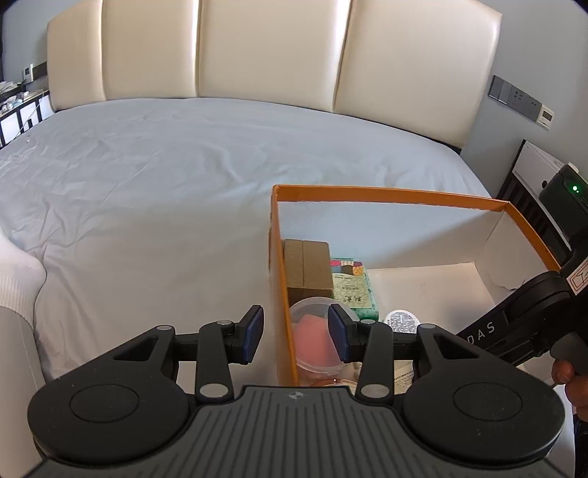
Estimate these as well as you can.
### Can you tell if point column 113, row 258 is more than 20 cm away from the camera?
yes

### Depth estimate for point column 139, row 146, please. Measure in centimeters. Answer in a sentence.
Point column 139, row 146 sits 50.7 cm from the camera.

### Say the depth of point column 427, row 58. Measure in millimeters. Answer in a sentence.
Seen from the camera, point column 427, row 58 lies at a depth of 585 mm.

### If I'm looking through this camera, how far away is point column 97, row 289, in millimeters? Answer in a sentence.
The estimated depth of point column 97, row 289 from the camera is 248 mm.

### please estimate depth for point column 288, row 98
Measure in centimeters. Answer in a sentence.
Looking through the camera, point column 288, row 98 is about 75.7 cm away.

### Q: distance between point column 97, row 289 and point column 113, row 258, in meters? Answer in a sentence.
Point column 97, row 289 and point column 113, row 258 sit about 0.050 m from each other.

